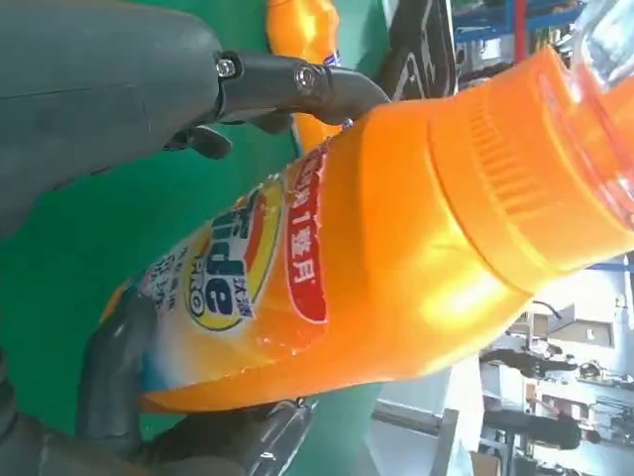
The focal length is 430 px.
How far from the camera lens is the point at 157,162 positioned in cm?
33.1

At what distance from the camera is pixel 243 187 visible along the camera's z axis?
1.384ft

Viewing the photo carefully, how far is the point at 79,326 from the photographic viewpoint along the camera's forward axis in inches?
10.98

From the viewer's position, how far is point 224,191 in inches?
15.64

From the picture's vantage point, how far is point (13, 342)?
0.796 ft

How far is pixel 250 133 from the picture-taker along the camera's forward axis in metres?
0.429

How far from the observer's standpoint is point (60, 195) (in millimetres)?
264

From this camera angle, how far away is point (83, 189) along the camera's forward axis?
278 mm

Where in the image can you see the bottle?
[385, 249]
